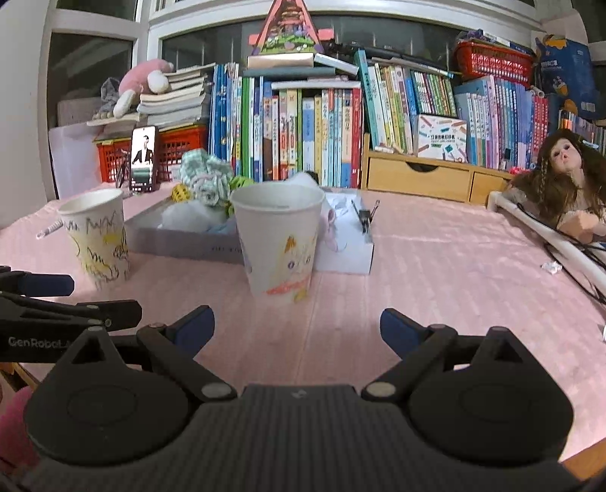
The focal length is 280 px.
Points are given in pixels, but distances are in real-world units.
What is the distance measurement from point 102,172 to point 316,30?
2.341ft

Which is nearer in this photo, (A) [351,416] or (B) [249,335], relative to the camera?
(A) [351,416]

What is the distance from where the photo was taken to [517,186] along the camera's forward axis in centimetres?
40.0

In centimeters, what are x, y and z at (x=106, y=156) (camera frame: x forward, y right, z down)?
(64.9, -55.5, -24.4)

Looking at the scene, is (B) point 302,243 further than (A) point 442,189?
No

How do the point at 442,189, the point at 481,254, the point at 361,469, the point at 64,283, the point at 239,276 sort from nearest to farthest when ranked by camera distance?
the point at 361,469, the point at 64,283, the point at 239,276, the point at 481,254, the point at 442,189

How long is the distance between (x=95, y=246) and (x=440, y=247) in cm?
39.2

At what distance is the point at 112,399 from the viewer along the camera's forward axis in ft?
0.146

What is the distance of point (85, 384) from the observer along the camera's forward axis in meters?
0.046

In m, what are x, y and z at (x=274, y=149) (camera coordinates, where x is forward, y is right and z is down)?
(0.628, -0.059, -0.212)

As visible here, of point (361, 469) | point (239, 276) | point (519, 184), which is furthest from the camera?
point (519, 184)

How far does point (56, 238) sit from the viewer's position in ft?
1.109

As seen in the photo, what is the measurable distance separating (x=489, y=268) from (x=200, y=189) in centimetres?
36.7

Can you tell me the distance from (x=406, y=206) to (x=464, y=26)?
606 mm

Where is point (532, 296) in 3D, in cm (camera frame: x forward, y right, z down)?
(22.4, 25.3, 6.0)

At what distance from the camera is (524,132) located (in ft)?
1.588

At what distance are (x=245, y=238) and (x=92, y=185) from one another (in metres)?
0.730

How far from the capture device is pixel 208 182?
0.332 metres

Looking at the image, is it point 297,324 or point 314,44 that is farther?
point 314,44

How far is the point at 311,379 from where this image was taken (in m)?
0.161

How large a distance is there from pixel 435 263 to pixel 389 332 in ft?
0.695

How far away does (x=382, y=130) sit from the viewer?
59.6 cm

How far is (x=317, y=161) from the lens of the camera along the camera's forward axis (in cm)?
63.9
